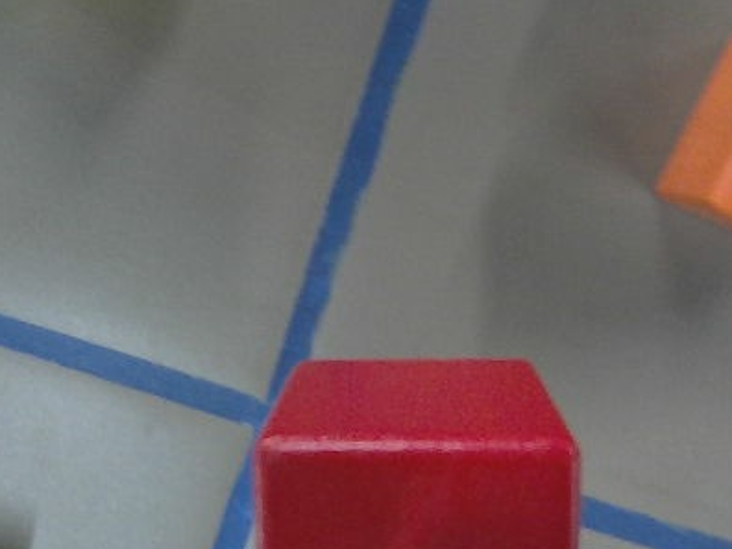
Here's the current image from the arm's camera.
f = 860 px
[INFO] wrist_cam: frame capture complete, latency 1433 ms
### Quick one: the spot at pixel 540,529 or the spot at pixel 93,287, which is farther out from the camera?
The spot at pixel 93,287

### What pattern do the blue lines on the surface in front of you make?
Crossing lines, like a grid

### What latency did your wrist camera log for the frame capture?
The logged latency was 1433 ms.

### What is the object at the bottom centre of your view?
It is a red block.

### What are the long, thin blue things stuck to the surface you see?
Strips of tape

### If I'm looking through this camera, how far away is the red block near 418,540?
Roughly 13.1 cm

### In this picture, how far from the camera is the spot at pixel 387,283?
Roughly 25.3 cm

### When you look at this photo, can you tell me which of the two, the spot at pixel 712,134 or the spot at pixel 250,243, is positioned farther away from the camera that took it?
The spot at pixel 250,243

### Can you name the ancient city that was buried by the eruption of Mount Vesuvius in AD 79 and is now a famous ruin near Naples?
Pompeii

